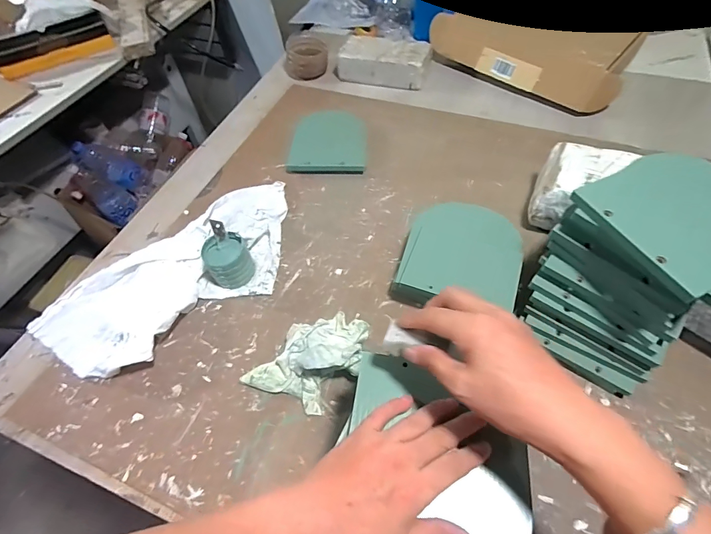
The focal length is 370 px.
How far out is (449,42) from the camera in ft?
2.939

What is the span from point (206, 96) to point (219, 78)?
0.318 ft

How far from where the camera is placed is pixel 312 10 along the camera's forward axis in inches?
46.30

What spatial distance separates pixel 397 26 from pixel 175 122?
1227 millimetres

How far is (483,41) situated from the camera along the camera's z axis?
863 mm

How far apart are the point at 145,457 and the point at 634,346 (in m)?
0.596

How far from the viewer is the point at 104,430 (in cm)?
47.0

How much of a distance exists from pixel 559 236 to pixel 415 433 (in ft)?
0.984

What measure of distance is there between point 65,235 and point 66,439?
1.319m

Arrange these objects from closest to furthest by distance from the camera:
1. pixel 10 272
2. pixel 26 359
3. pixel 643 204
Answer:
1. pixel 643 204
2. pixel 26 359
3. pixel 10 272

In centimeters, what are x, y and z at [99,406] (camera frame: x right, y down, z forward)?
(-33.9, 18.5, 49.0)

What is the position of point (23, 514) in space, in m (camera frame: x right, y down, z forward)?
(-1.144, 0.852, 1.277)

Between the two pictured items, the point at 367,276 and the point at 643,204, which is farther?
the point at 367,276

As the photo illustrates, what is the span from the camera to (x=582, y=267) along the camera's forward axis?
43.9 cm

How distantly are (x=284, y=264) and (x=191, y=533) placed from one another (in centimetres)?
40.3

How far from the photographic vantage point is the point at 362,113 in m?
0.826

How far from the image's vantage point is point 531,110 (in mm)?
826

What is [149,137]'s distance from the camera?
148.3cm

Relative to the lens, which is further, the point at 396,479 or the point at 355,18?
the point at 355,18

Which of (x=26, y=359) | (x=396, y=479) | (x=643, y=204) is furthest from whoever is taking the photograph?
(x=26, y=359)

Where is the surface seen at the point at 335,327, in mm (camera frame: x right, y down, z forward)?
(-26, 79, 478)

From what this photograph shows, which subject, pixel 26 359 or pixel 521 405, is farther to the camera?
pixel 26 359

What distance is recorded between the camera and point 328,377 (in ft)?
1.626
